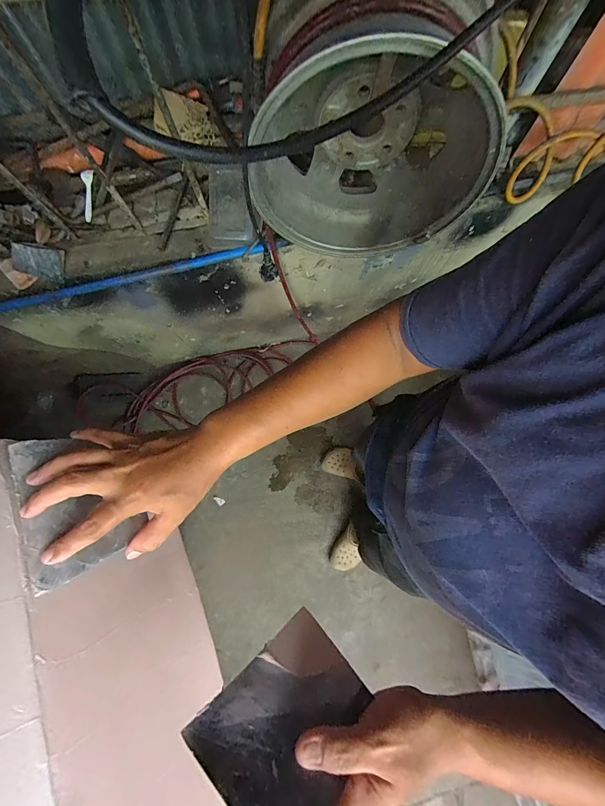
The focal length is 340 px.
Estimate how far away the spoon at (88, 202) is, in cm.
75.5
